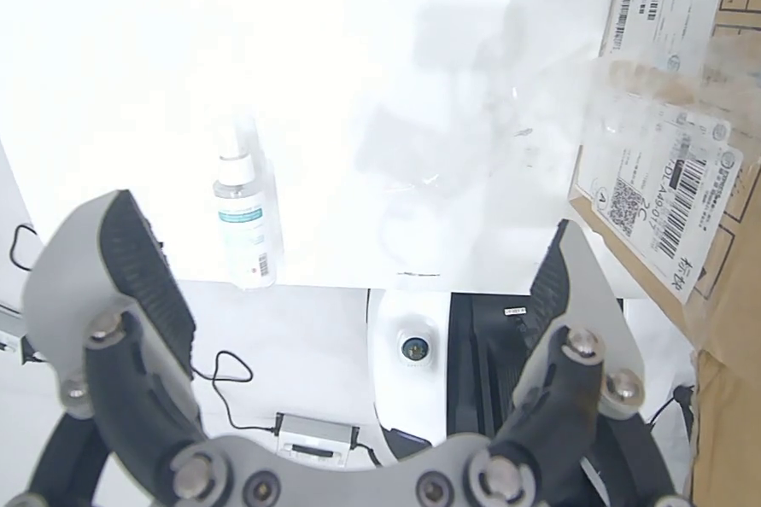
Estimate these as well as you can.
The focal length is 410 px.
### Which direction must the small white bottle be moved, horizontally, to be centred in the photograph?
right

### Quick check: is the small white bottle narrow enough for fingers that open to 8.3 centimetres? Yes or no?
yes

